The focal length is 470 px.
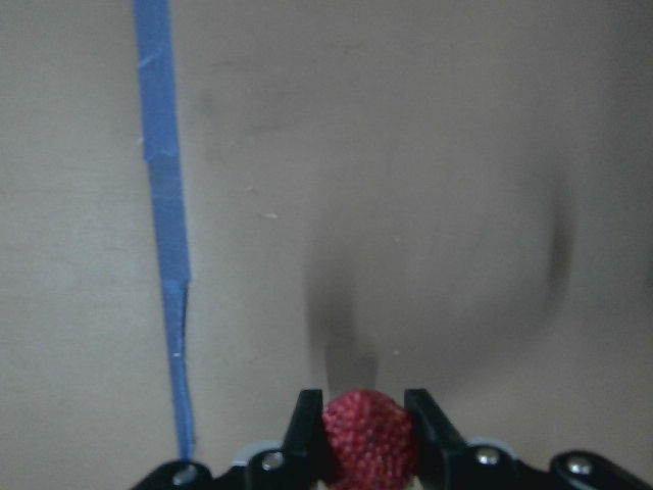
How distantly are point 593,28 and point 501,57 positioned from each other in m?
0.03

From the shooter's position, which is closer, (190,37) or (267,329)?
(190,37)

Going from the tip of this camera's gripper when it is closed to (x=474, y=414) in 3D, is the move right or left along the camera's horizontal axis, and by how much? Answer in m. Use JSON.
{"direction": "right", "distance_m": 0.040}

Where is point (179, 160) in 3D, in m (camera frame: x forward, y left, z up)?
(0.142, 0.045, 0.026)

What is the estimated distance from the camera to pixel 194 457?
6.77 inches

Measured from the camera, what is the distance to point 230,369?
0.16 metres

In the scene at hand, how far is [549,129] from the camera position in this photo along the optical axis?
0.14 metres

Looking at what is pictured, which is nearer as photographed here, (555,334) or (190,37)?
(190,37)

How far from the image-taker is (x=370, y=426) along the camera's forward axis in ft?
0.45

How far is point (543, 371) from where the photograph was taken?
0.16m

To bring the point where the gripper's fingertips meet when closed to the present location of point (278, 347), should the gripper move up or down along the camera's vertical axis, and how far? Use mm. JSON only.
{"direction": "up", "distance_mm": 24}

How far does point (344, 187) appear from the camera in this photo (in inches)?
5.70

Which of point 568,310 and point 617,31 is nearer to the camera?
point 617,31

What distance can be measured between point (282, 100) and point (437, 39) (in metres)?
0.05

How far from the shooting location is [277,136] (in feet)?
0.46

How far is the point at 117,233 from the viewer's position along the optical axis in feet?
0.49

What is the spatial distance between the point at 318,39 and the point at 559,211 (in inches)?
3.54

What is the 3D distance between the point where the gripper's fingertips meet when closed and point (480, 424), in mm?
43

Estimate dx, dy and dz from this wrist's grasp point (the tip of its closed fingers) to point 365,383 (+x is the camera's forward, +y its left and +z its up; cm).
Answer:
(0.4, -0.1, 1.0)

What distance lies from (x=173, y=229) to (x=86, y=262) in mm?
31

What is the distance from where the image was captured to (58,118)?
13.9 centimetres

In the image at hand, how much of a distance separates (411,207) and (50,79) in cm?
11.2

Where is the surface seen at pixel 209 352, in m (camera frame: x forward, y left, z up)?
(0.160, 0.040, -0.036)

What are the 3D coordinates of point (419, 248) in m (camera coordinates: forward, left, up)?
(0.150, -0.029, -0.001)

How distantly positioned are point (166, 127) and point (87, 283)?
0.06 meters
